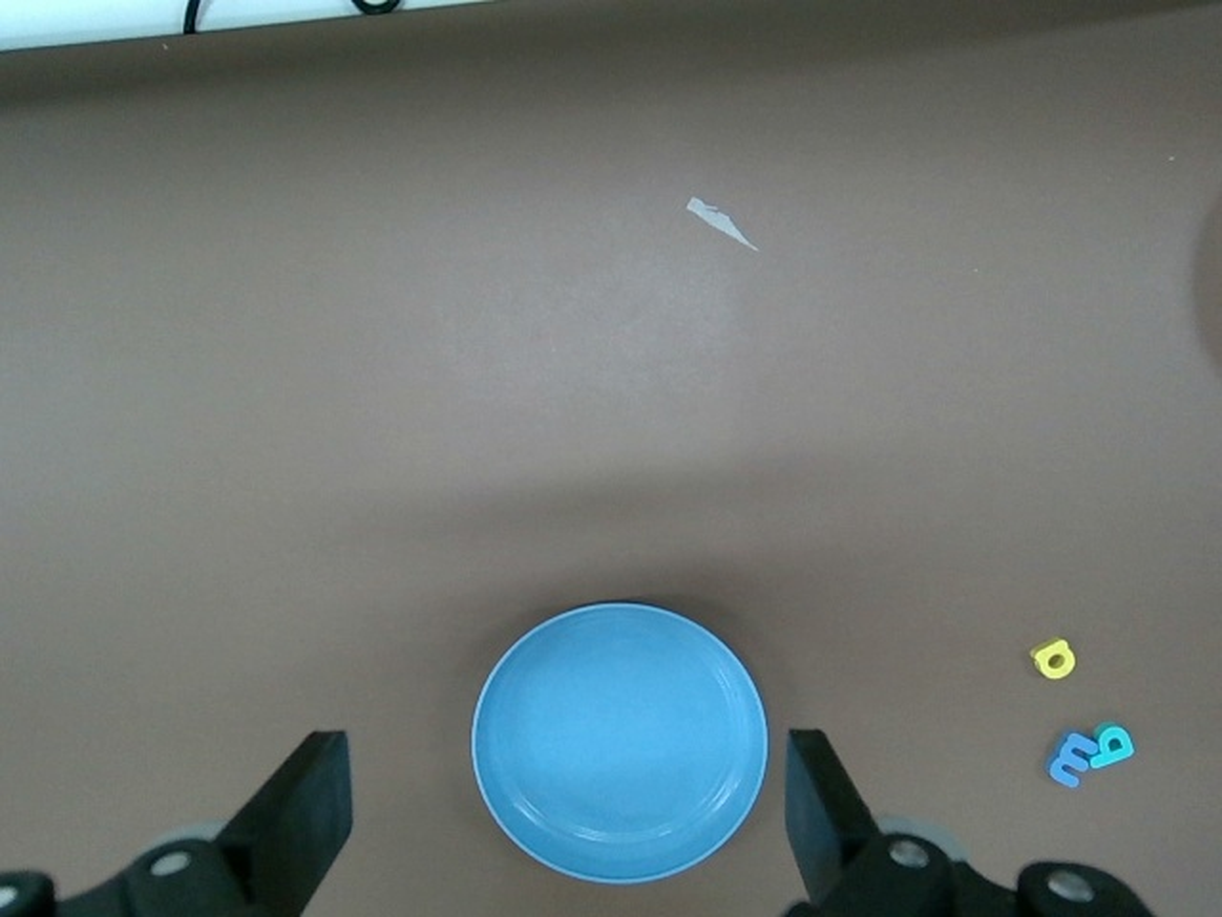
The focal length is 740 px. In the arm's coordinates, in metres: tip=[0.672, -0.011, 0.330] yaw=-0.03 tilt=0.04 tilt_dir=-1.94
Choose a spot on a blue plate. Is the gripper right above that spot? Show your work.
Blue plate: at (621, 730)
Where the gripper would land: (609, 492)
Gap right in the picture ~ 0.006 m
Gap up in the picture ~ -0.167 m
Picture right, in the arm's axes = (cos(yaw), sin(yaw)) = (cos(-0.03), sin(-0.03)) = (1.000, -0.030)
Picture up, in the arm's axes = (-sin(yaw), cos(yaw)) = (0.030, 1.000)
Move = gap right * picture right + gap up * picture up = 0.006 * (1.000, -0.030) + (-0.167) * (0.030, 1.000) = (0.001, -0.167) m
Goal = tip + move = (0.672, -0.011) + (0.001, -0.167) = (0.673, -0.178) m
Distance to move = sqrt(0.001**2 + (-0.167)**2) = 0.167 m
Lined up (within 0.02 m)? 0.167 >= 0.02, so no
